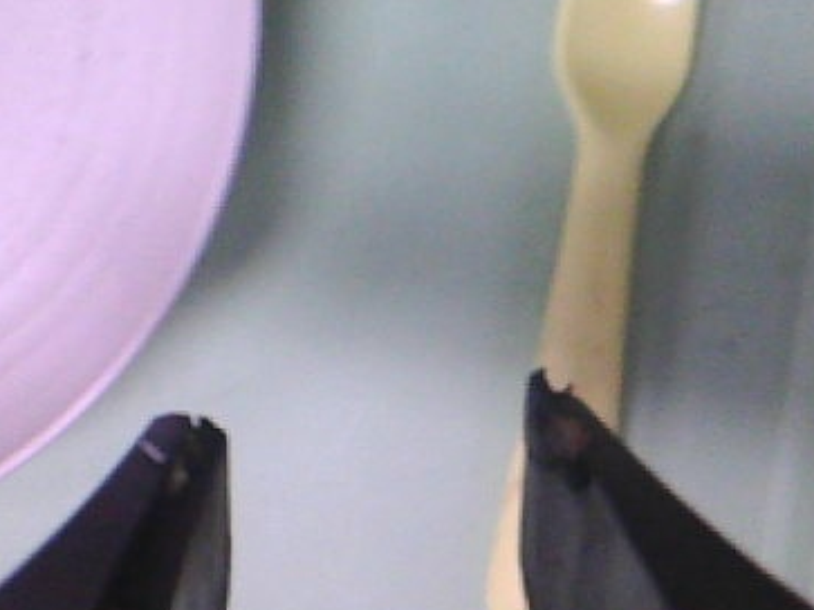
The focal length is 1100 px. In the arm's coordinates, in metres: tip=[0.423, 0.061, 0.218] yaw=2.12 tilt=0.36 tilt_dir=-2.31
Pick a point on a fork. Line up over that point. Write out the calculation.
Fork: at (626, 28)
Where the gripper would land: (424, 339)
Gap right in the image ≈ 0.040 m
Gap up in the image ≈ 0.059 m
Image right, in the arm's axes = (cos(yaw), sin(yaw)) = (cos(2.12), sin(2.12)) = (-0.522, 0.853)
Image up, in the arm's axes = (-sin(yaw), cos(yaw)) = (-0.853, -0.522)
Move = gap right × image right + gap up × image up = 0.040 × (-0.522, 0.853) + 0.059 × (-0.853, -0.522) = (-0.071, 0.003) m
Target = tip + move = (0.423, 0.061) + (-0.071, 0.003) = (0.352, 0.064) m
Length of the move = √((-0.071)² + 0.003²) = 0.071 m
Already lined up (within 0.02 m)? 0.071 ≥ 0.02, so no
